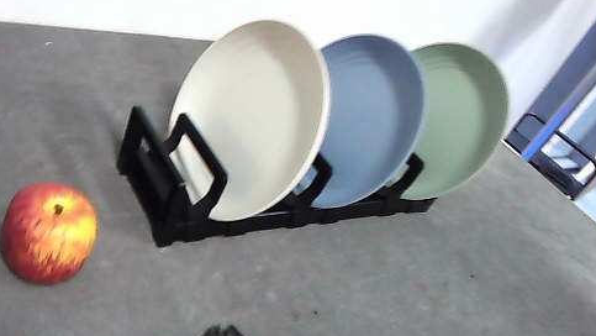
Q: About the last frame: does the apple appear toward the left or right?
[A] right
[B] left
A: [B] left
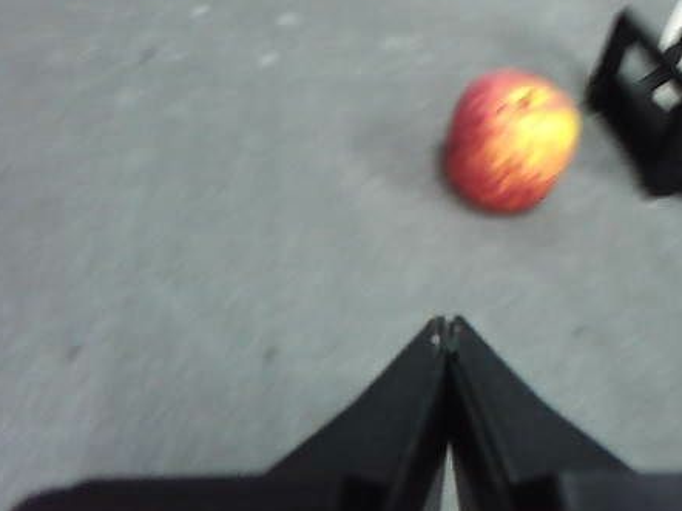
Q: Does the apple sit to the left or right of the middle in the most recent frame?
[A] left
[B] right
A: [B] right
